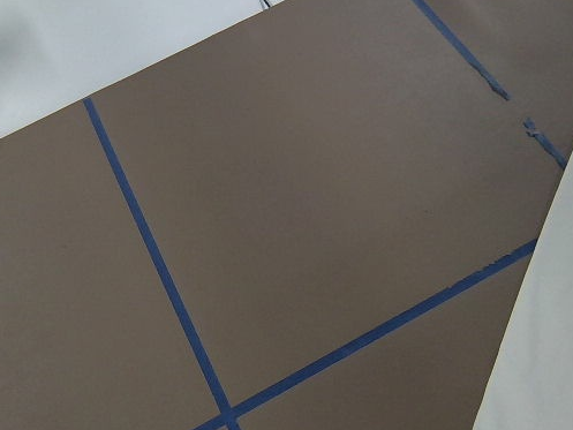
between point column 487, row 74 and point column 187, row 416 which is further from camera
Answer: point column 487, row 74
between point column 261, row 122 and point column 409, row 273 which is further from camera
Answer: point column 261, row 122
What's the distance to point column 239, row 236 from the camera position?
Answer: 21.2 inches
Estimate how far point column 261, row 122 lies from point column 120, row 176 in the physical scene.
Answer: 6.5 inches
How far off is point column 120, row 176 from whoever took this picture?
Answer: 22.9 inches
Measure the straight-line distance from point column 239, row 236 to point column 409, row 273.
Answer: 6.7 inches
I'd like the distance from the camera to point column 454, row 75.
Answer: 23.3 inches
